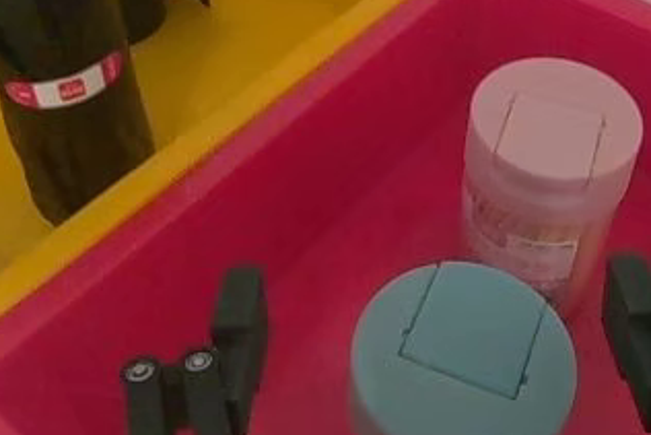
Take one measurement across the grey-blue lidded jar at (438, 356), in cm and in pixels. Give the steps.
Real size ~ 4.8 cm
Endpoints: (351, 356), (573, 356)
Size in pixels = 573 - 351 = 222 px
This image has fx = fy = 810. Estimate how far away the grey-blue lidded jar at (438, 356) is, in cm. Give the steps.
Distance = focal length * real size / size in pixels = 810 * 4.8 / 222 = 17.5 cm
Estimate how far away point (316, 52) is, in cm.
27.1
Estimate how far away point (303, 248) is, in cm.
28.8
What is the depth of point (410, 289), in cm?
18.8
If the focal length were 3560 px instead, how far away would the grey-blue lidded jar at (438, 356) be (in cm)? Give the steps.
Distance = focal length * real size / size in pixels = 3560 * 4.8 / 222 = 77.0 cm
